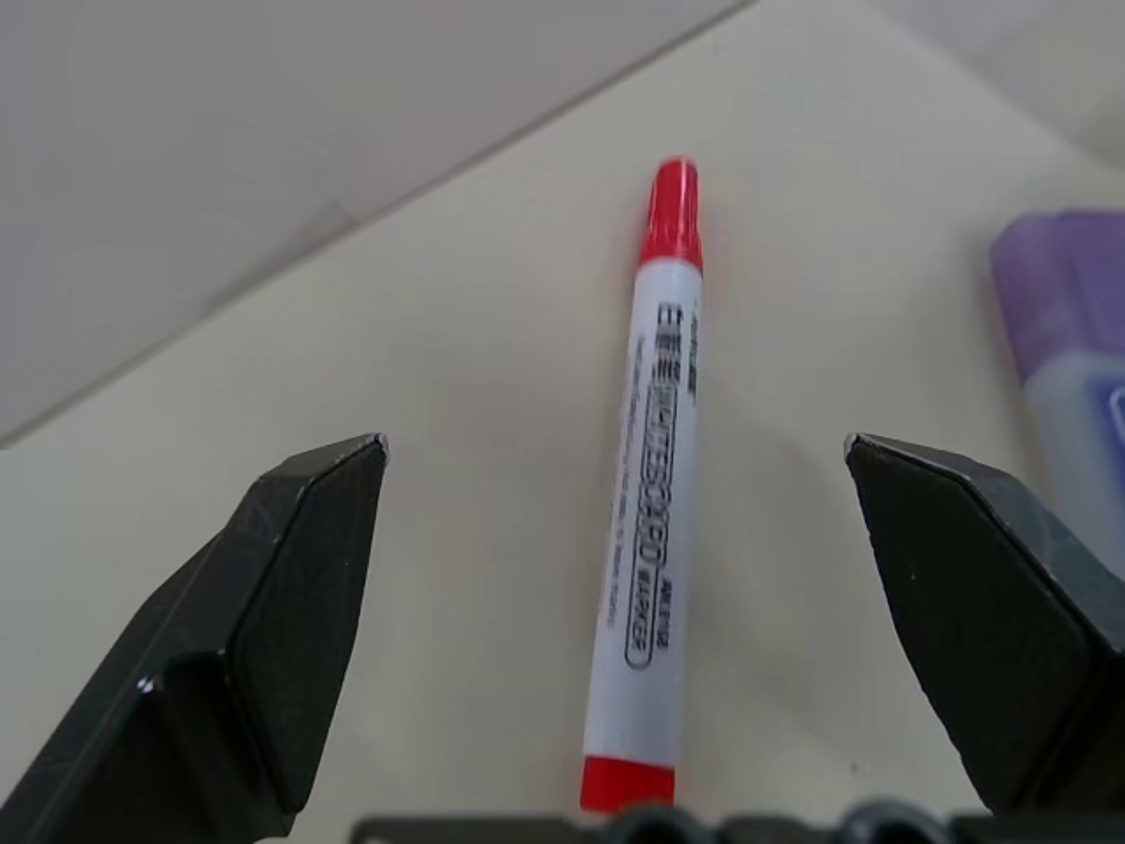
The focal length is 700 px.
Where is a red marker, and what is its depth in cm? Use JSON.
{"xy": [654, 494], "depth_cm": 11.6}
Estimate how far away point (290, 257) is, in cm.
15.9
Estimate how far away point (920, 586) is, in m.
0.08
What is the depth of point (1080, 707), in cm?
6.0
